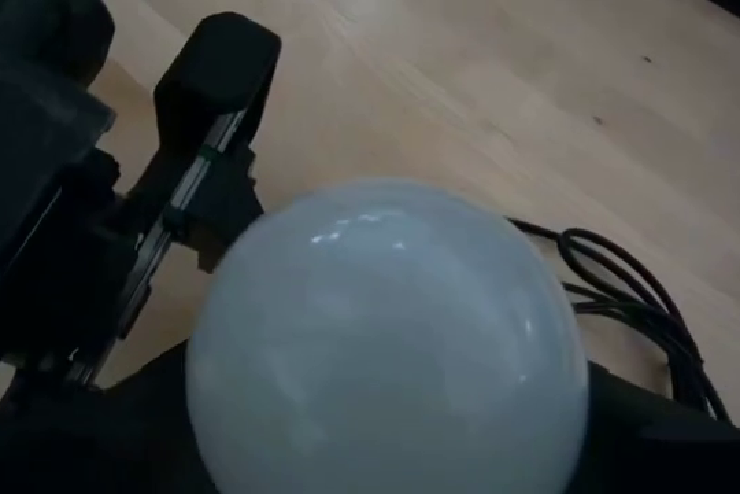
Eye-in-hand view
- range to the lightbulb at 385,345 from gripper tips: 0.045 m
